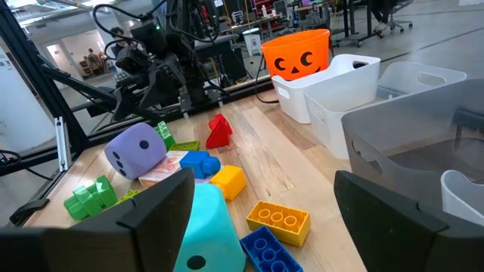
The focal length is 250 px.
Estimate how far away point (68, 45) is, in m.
4.212
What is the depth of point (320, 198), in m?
0.313
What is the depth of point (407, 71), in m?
0.447
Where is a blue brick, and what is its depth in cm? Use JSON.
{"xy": [269, 257], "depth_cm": 23.4}
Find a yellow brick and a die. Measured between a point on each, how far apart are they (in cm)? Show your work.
Yellow brick: pixel (229, 178), depth ≈ 34.5 cm
Die: pixel (134, 150), depth ≈ 42.9 cm
Difference across the image ≈ 17.3 cm
Depth difference = 42.9 − 34.5 = 8.4 cm
Distance = √(difference across the image² + depth difference²) = √(17.3² + 8.4²) = 19.2 cm
